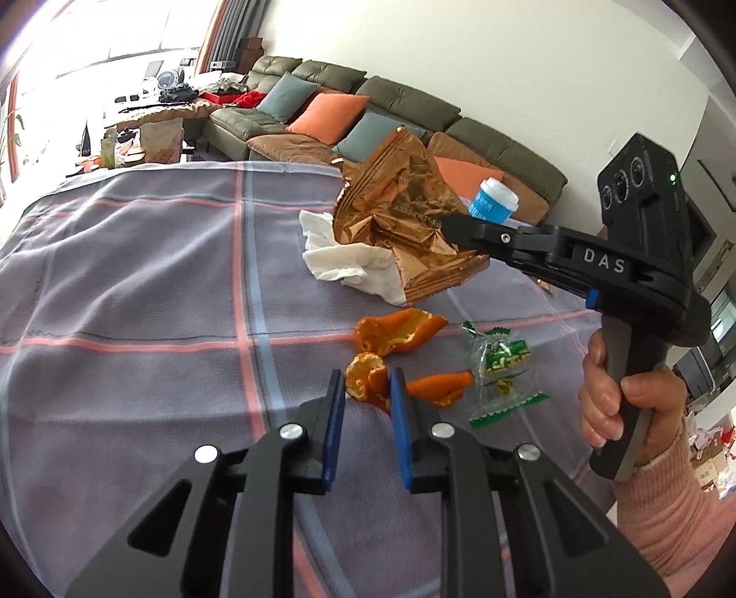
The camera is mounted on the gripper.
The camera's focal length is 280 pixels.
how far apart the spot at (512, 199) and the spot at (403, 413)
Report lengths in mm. 337 millimeters
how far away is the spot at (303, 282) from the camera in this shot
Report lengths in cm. 18.2 centimeters
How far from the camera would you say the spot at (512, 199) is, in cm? 31.9 centimeters
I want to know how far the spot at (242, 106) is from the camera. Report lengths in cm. 160.5 centimeters
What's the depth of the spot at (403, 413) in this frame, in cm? 8.9 centimeters
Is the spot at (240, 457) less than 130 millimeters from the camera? yes
